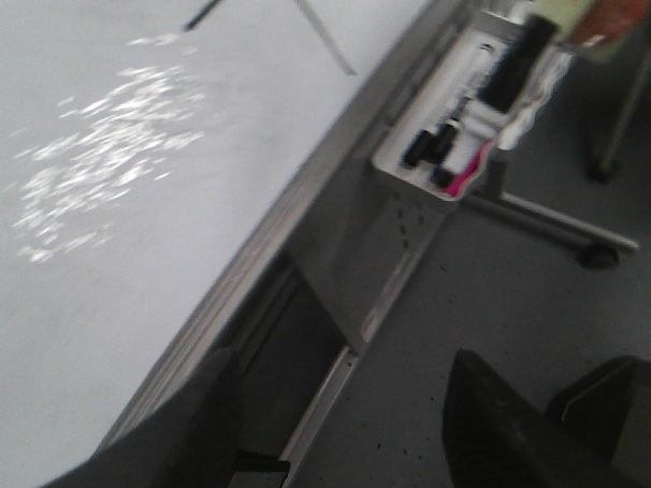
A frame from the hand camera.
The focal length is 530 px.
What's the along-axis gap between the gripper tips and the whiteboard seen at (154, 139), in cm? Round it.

about 15 centimeters

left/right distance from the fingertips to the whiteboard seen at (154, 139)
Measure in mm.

left 86 millimeters

